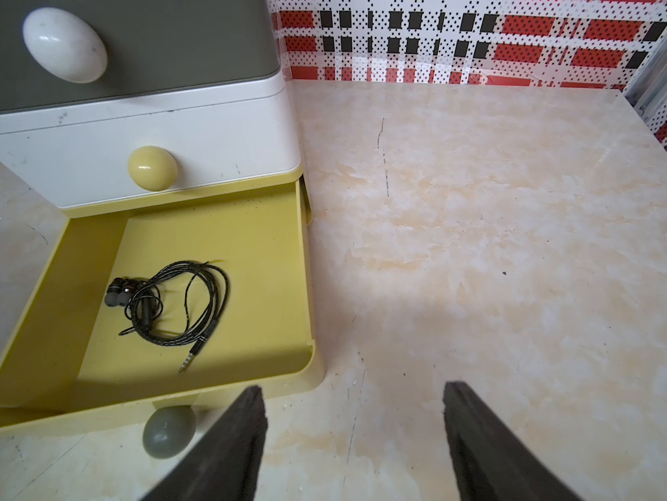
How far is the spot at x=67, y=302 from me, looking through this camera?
239 millimeters
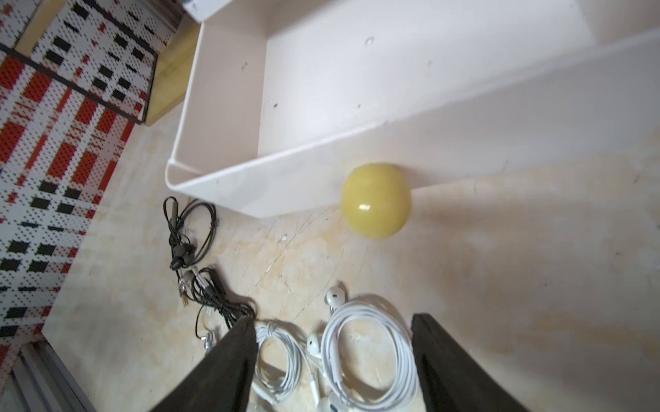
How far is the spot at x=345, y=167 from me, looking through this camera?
96 millimeters
